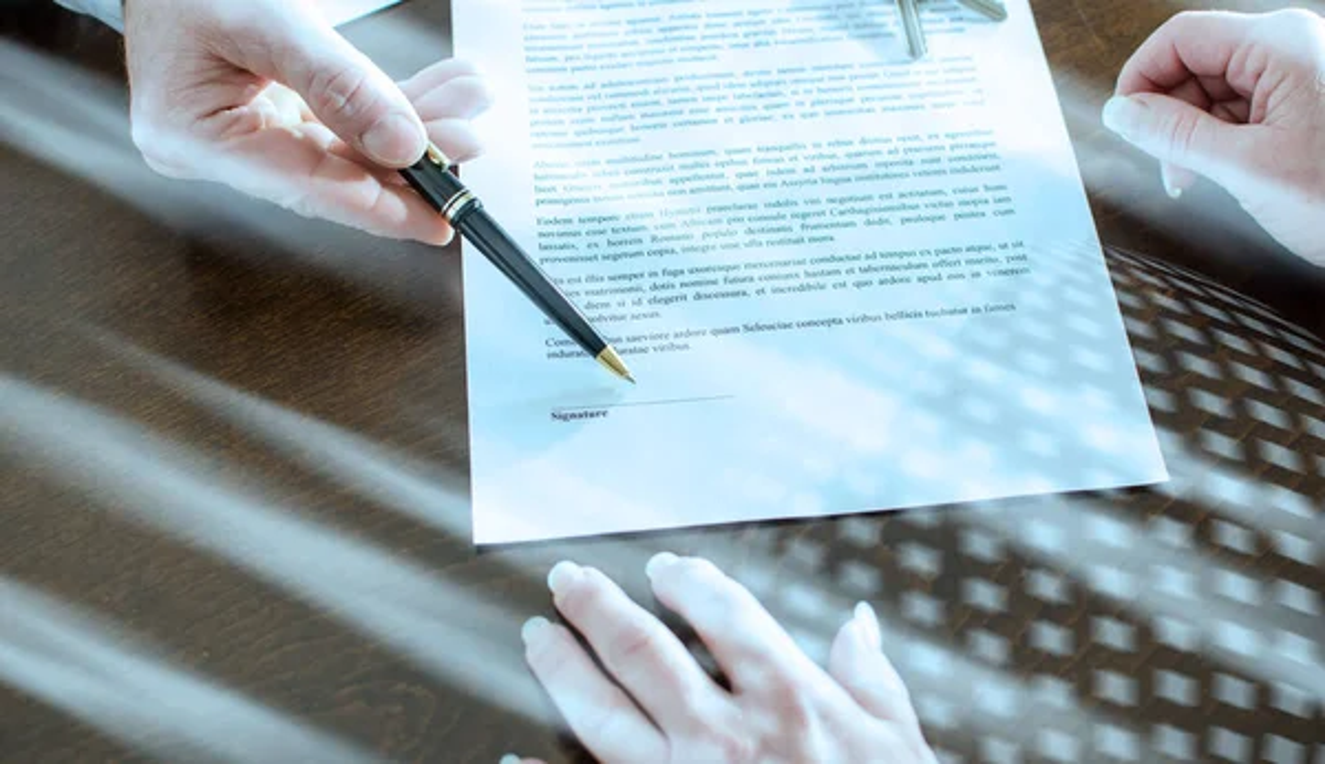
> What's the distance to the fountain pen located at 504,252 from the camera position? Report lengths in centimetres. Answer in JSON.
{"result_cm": 44.6}
